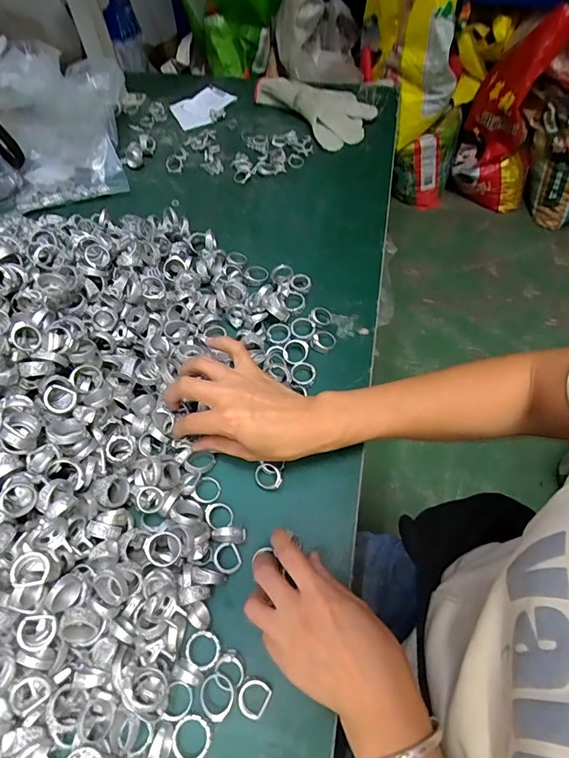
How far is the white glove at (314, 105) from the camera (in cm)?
68.1
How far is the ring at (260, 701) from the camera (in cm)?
31.3
